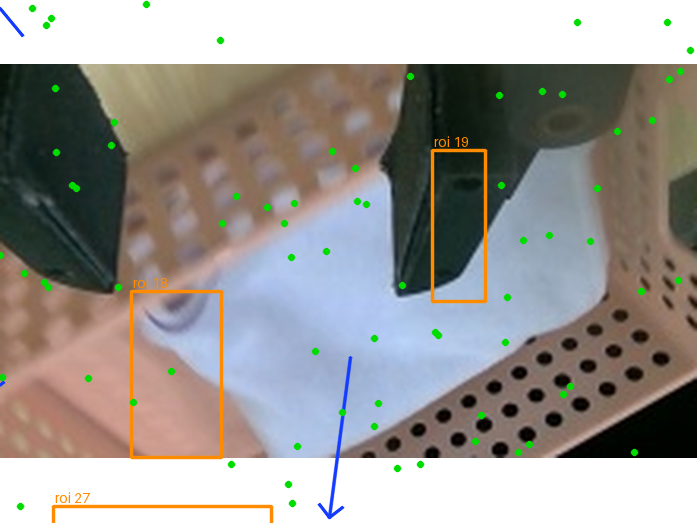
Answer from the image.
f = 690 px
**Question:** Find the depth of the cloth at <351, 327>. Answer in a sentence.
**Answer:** I'd estimate 0.293 meters.

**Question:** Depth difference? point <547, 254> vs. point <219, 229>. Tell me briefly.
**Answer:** About 0.109 meters.

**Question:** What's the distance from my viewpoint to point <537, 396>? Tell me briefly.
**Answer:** About 0.355 meters from the camera.

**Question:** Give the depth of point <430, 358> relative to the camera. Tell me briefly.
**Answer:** Approximately 0.321 meters.

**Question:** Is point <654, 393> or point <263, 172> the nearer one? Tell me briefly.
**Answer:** Should be point <263, 172>.

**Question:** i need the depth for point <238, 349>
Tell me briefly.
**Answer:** Approximately 0.259 meters.

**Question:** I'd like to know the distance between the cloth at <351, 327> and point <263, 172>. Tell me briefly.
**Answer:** ~0.105 meters

